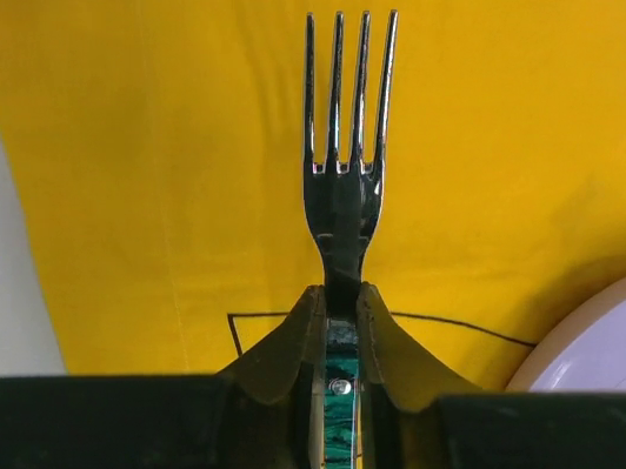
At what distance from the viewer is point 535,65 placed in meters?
0.16

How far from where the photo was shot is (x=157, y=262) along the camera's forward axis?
0.537ft

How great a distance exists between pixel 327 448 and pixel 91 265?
10.0cm

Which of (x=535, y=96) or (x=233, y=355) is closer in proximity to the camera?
(x=535, y=96)

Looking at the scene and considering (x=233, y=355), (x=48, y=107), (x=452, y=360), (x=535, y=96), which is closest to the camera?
(x=48, y=107)

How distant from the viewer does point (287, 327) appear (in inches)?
4.20

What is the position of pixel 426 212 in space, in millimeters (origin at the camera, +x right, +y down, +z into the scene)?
(43, -9, 173)

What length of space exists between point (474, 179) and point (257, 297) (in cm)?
9.4

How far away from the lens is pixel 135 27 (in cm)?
13.5

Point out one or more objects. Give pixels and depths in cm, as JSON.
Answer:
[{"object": "green-handled fork", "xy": [344, 202], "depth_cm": 12.8}]

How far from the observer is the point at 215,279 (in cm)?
17.0

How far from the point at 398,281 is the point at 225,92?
0.315ft

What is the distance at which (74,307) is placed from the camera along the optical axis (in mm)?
165

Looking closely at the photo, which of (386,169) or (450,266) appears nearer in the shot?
(386,169)

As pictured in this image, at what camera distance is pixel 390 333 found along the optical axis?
0.10 m

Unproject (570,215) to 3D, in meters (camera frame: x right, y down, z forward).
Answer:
(0.107, -0.008, 0.185)

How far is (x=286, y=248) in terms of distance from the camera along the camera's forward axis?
0.556ft

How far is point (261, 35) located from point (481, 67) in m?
0.07
